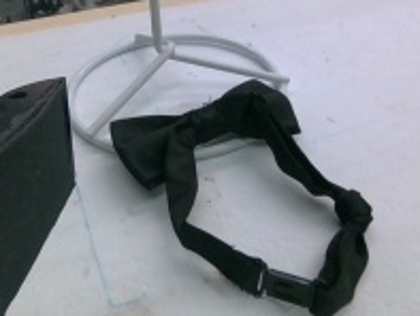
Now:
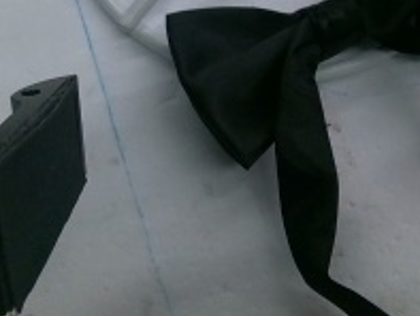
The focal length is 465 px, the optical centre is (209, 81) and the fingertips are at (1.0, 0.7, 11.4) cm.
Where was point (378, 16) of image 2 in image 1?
[228, 116]
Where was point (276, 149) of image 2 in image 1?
[164, 175]
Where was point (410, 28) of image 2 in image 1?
[248, 122]
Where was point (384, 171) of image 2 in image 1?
[241, 200]
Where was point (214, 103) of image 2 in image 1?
[132, 154]
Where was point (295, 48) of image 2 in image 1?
[175, 127]
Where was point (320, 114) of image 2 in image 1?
[191, 159]
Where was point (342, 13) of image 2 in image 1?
[208, 115]
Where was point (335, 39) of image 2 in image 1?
[205, 128]
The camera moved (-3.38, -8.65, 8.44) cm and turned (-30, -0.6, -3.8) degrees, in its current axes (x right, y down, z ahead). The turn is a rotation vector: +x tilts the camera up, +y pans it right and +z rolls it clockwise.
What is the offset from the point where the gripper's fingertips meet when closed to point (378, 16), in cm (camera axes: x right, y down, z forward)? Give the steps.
Same point in image 1: (228, 116)
Lens distortion: small
With the camera's turn undone = (228, 116) rotated by (30, 0.6, 3.8) degrees = (241, -141)
Disparity in y = -141 - 16 = -157 px
Pixels from centre = -141 - 81 = -222 px
Depth = (focal length * move down - pixels from centre * move ahead) / disparity = (465 * (-8.65) - (-222) * 8.44) / (-157) = (-4022.25 - (-1873.68)) / (-157) = -2148.57 / (-157) = 13.7 cm
Right of the camera = (x - centre x) * depth / focal length = (378 - 209) * 13.7 / 465 = 5.0 cm
Down from the camera = (y - centre y) * depth / focal length = (16 - 81) * 13.7 / 465 = -1.9 cm
Offset = (right, down, depth) - fingertips = (5.0, -1.9, 13.7) - (1.0, 0.7, 11.4) = (4.0, -2.6, 2.3) cm
Would the fingertips close on that exact spot? no
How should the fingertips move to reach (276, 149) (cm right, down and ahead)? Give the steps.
Same point in image 1: (164, 175)
Lens distortion: small
With the camera's turn undone = (164, 175) rotated by (30, 0.6, 3.8) degrees = (170, -78)
Disparity in y = -78 - 149 = -227 px
Pixels from centre = -78 - 81 = -159 px
Depth = (focal length * move down - pixels from centre * move ahead) / disparity = (465 * (-8.65) - (-159) * 8.44) / (-227) = (-4022.25 - (-1341.96)) / (-227) = -2680.29 / (-227) = 11.8 cm
Right of the camera = (x - centre x) * depth / focal length = (276 - 209) * 11.8 / 465 = 1.7 cm
Down from the camera = (y - centre y) * depth / focal length = (149 - 81) * 11.8 / 465 = 1.7 cm
Offset = (right, down, depth) - fingertips = (1.7, 1.7, 11.8) - (1.0, 0.7, 11.4) = (0.7, 1.0, 0.4) cm
Would the fingertips close on that exact spot? maybe
